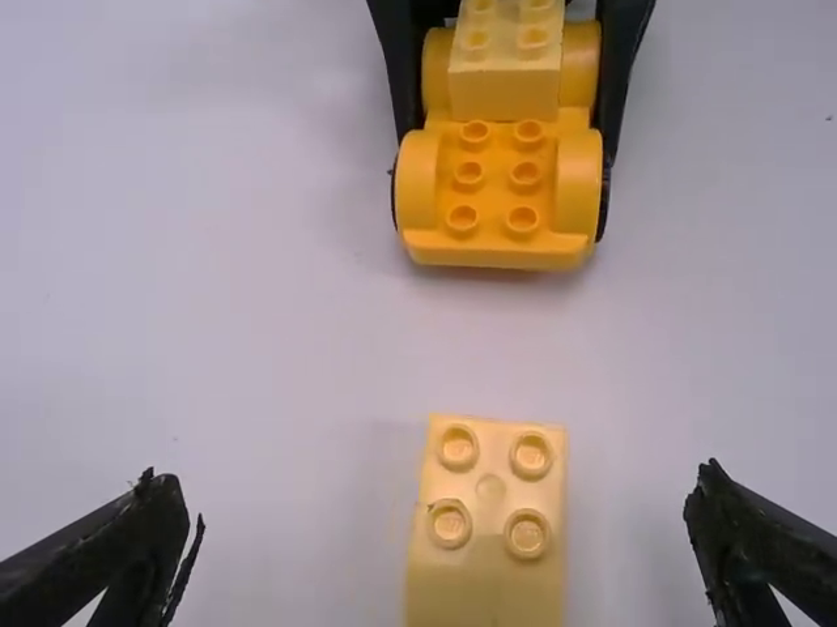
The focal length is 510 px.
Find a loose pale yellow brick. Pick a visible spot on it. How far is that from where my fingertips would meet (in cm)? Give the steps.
Where the fingertips would meet: pixel (432, 503), depth ≈ 9.5 cm
Loose pale yellow brick: pixel (487, 550), depth ≈ 10.5 cm
Ahead = object depth - fingertip depth = 10.5 - 9.5 = 1.0 cm
Right of the fingertips ≈ 1.1 cm
Down from the fingertips ≈ 1.3 cm
Total distance = sqrt(ahead^2 + right^2 + down^2) = sqrt(1.0^2 + 1.1^2 + 1.3^2) = 2.0 cm
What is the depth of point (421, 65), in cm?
16.1
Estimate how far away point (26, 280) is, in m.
0.181
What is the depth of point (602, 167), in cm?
13.7
